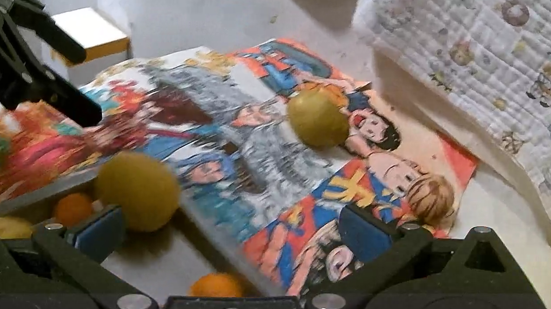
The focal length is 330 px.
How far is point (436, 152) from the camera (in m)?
0.388
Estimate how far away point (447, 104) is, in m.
0.365
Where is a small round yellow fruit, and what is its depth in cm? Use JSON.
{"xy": [133, 181], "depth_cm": 21.3}
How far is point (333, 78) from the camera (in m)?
0.485
